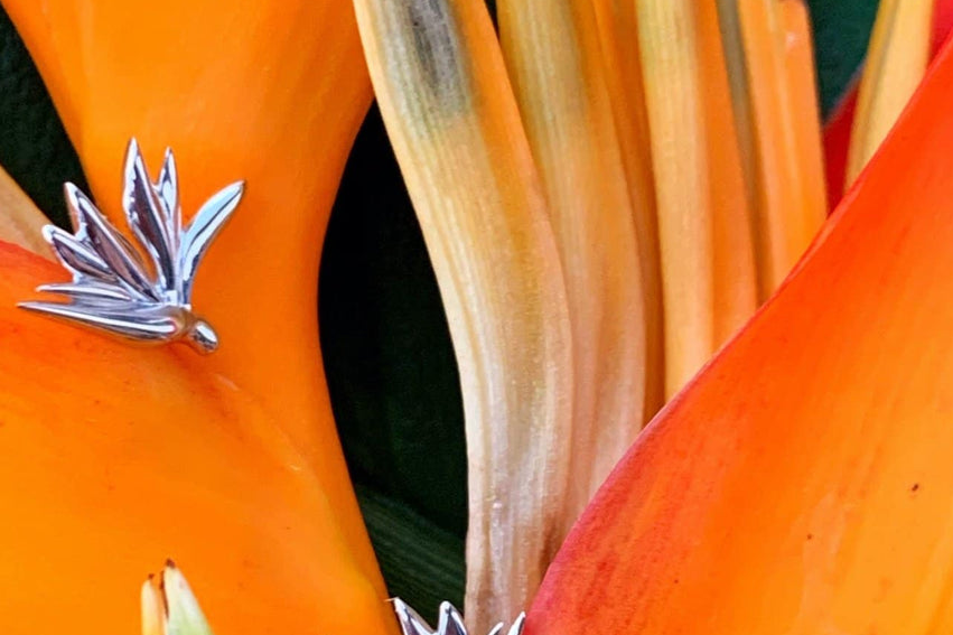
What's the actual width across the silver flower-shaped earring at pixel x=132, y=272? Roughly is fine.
0.01 metres
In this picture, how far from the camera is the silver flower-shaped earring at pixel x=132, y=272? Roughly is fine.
0.10 metres
